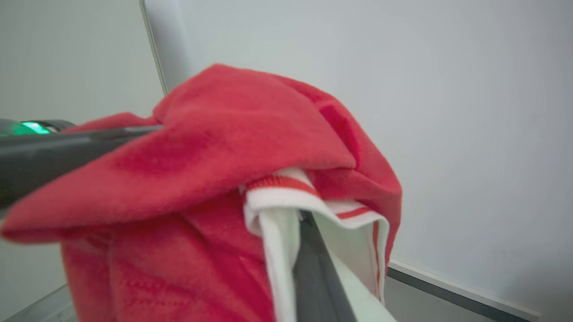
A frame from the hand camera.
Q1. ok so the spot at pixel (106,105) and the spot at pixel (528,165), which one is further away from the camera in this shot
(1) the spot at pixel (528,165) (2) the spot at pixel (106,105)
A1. 2

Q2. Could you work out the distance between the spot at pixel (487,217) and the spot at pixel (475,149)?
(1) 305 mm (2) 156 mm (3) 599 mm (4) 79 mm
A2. 2

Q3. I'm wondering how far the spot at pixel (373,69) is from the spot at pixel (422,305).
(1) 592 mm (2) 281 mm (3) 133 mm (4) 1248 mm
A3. 1

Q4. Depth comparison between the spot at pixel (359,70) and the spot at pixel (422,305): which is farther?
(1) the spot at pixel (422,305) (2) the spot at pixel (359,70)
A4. 1

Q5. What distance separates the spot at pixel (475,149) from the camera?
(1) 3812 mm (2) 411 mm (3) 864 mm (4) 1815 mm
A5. 2

